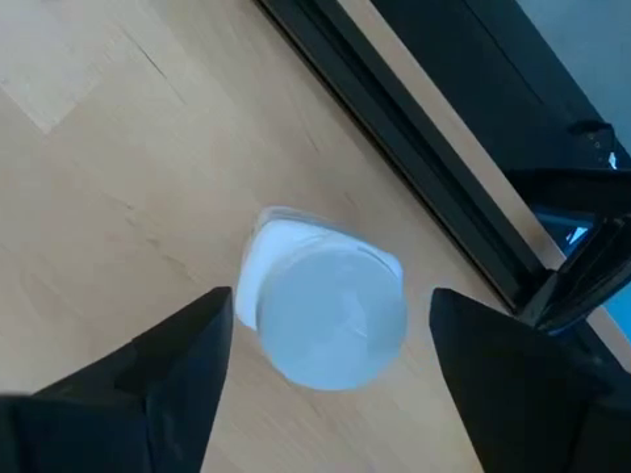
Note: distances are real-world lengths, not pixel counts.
**Question:** What's the distance between the point at (178, 263) and the point at (586, 321)? Answer in a sentence.
**Answer:** It's about 179 mm.

**Question:** Of the two, the point at (178, 263) and the point at (530, 335), which one is farther back? Answer in a sentence.
**Answer:** The farther one is the point at (178, 263).

**Question:** Would you say the point at (199, 361) sits under 55 mm away from the camera? Return a boolean.
**Answer:** False

**Question:** depth from camera for the point at (37, 305)
Tell me briefly.
**Answer:** About 179 mm from the camera.

**Question:** Who's closer to the camera, the point at (335, 361) or the point at (586, 321)? Answer in a sentence.
**Answer:** It looks like the point at (335, 361) is nearer.

**Question:** From where this photo was taken, how far away is the point at (78, 86)? Tell me briefly.
**Answer:** Close to 166 mm.

**Question:** Please determine how far apart the point at (199, 361) and the point at (530, 335) are. Tell me briefly.
**Answer:** Around 61 mm, point to point.

